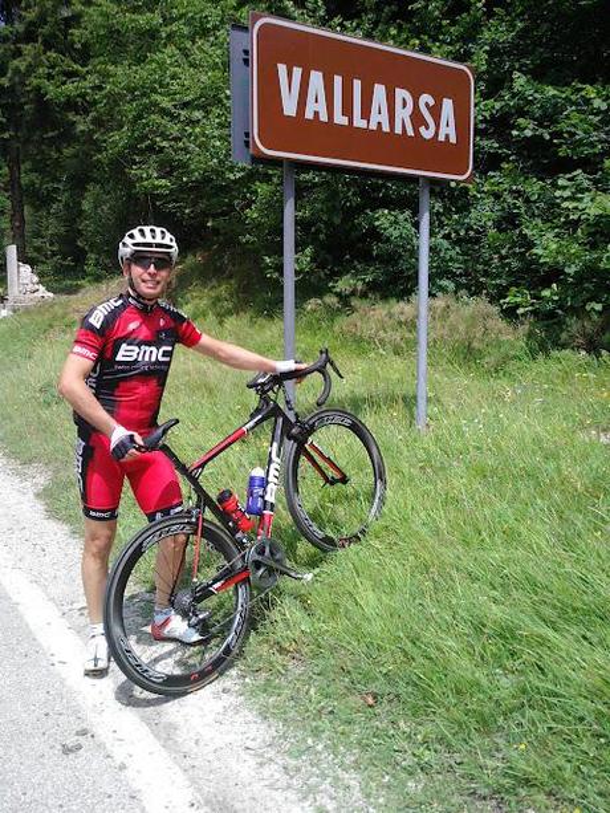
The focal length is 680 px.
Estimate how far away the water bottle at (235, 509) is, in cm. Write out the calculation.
Edge pixels: (220, 491), (248, 532)
Physical size ≈ 24.0 cm
Size in the image = √((248 − 220)² + (532 − 491)²) = 50 px
Depth = focal length × physical size ÷ size in the image = 680 × 24.0 ÷ 50 = 326.4 cm
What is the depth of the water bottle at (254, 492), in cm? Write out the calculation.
Edge pixels: (258, 466), (253, 516)
Physical size ≈ 25.2 cm
Size in the image = √((258 − 253)² + (516 − 466)²) = 50 px
Depth = focal length × physical size ÷ size in the image = 680 × 25.2 ÷ 50 = 342.7 cm
